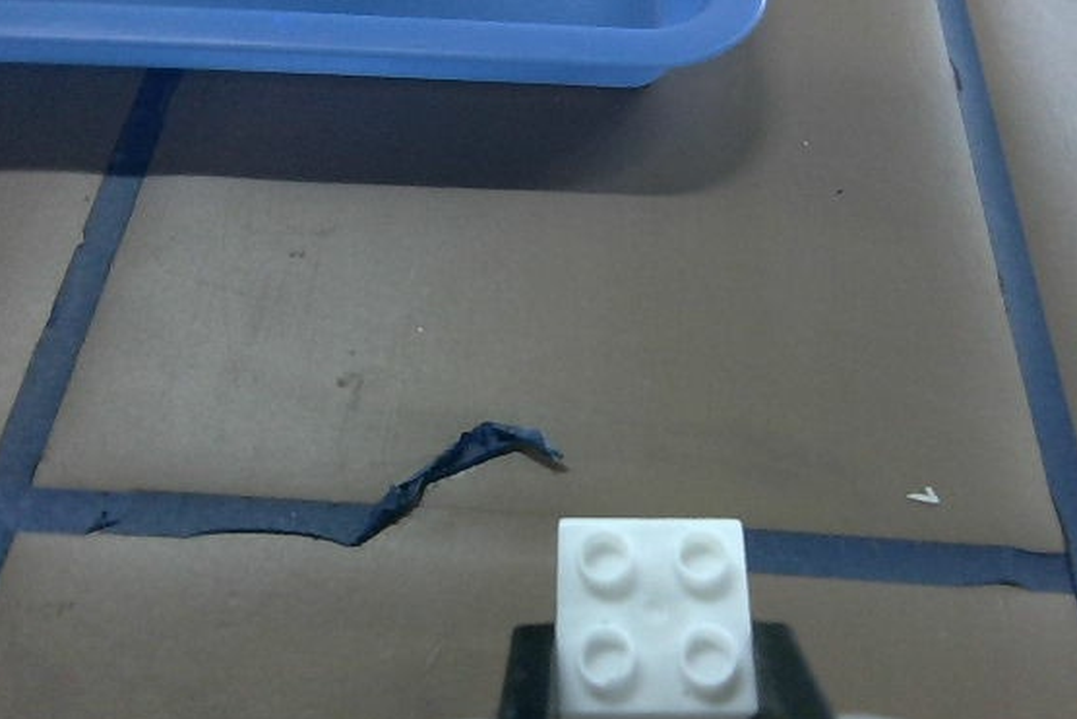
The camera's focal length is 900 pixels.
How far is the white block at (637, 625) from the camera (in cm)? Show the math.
Physical size ≈ 3.1 cm
Edge pixels: (556, 625), (750, 625)
Apparent size = 750 - 556 = 194 px
Distance from the camera = focal length * physical size / apparent size = 900 * 3.1 / 194 = 14.4 cm
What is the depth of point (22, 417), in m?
0.20
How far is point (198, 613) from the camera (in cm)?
18.5
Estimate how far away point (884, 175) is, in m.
0.26
